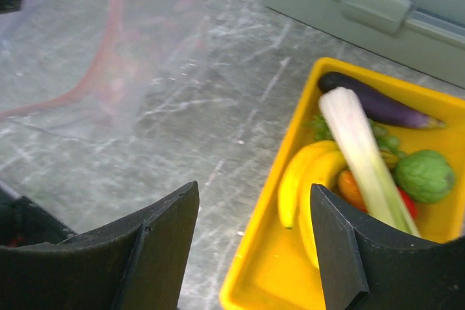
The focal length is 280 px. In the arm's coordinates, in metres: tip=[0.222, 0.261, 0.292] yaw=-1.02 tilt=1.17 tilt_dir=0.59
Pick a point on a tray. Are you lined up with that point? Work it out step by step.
Tray: at (272, 281)
Spot straight below the gripper: (278, 219)
Gap right in the picture ≈ -0.012 m
Gap up in the picture ≈ -0.082 m
Picture right, in the arm's axes = (cos(yaw), sin(yaw)) = (cos(-1.02), sin(-1.02)) = (0.523, -0.852)
Picture up, in the arm's axes = (-sin(yaw), cos(yaw)) = (0.852, 0.523)
Move = gap right * picture right + gap up * picture up = -0.012 * (0.523, -0.852) + (-0.082) * (0.852, 0.523) = (-0.076, -0.033) m
New position = tip + move = (0.222, 0.261) + (-0.076, -0.033) = (0.146, 0.228) m
Distance to move = sqrt((-0.076)^2 + (-0.033)^2) = 0.083 m
Lined up (within 0.02 m)? 0.083 >= 0.02, so no
